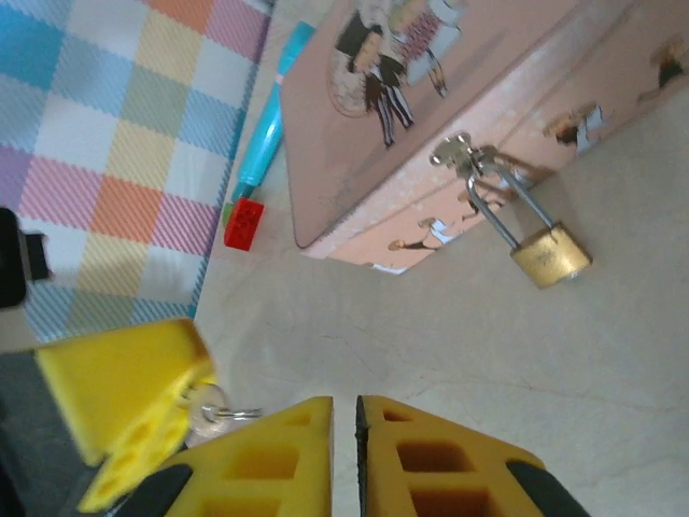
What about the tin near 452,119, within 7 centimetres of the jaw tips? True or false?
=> false
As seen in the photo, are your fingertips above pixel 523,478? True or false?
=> true
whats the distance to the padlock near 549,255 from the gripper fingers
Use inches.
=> 6.4 inches
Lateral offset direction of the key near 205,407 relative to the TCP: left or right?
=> left
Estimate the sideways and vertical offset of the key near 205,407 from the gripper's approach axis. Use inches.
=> left 1.7 inches and down 1.0 inches
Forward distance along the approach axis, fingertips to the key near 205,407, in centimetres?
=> 2.9 centimetres
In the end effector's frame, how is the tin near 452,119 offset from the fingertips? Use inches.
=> right 2.0 inches, up 1.8 inches and forward 5.3 inches
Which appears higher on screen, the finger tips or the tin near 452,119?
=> the tin near 452,119
